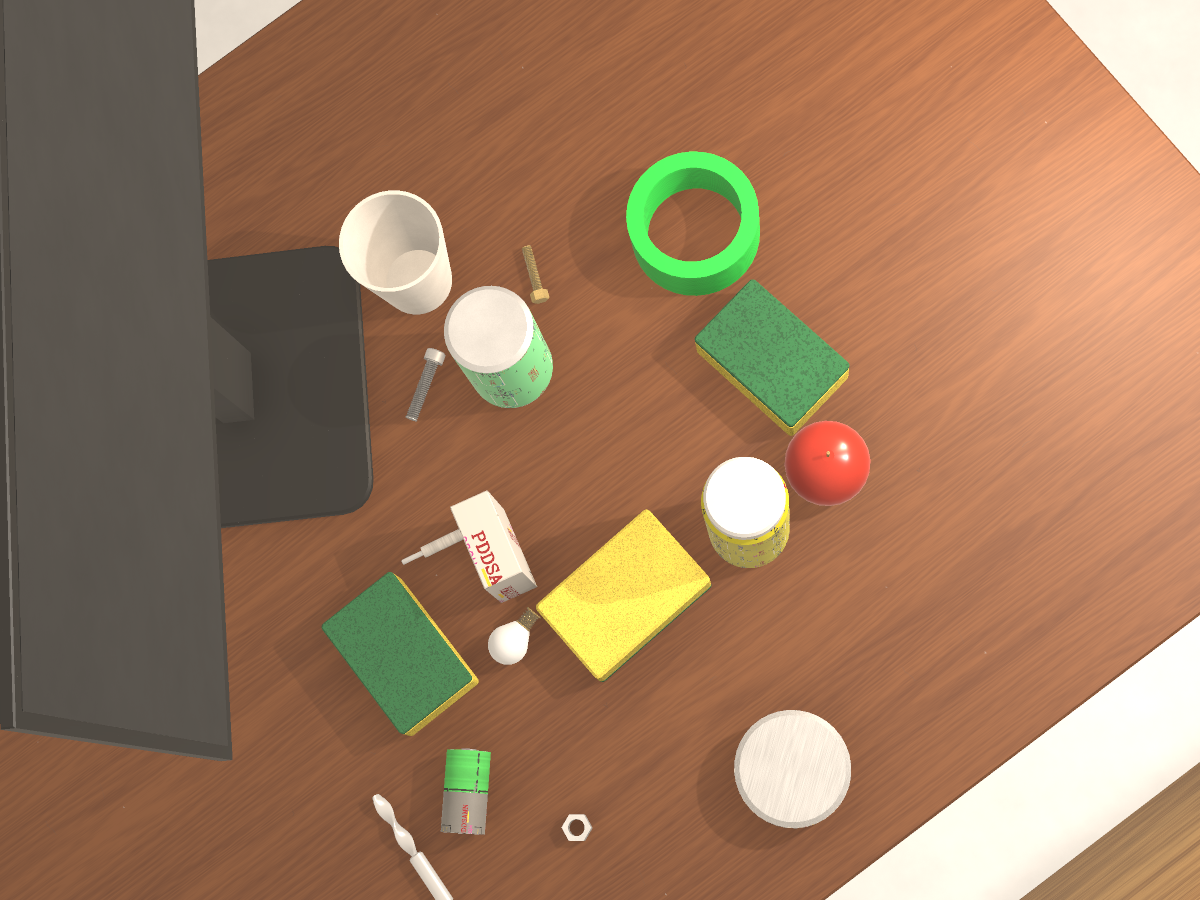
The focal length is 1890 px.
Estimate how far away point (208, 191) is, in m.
1.55
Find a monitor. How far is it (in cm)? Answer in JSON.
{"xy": [144, 384], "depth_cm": 120.2}
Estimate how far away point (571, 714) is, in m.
1.44
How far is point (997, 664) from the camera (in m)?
1.41
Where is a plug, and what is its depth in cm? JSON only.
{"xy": [436, 546], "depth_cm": 146.4}
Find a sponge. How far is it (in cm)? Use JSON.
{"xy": [399, 654], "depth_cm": 142.3}
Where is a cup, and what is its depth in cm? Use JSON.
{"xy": [397, 251], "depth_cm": 151.3}
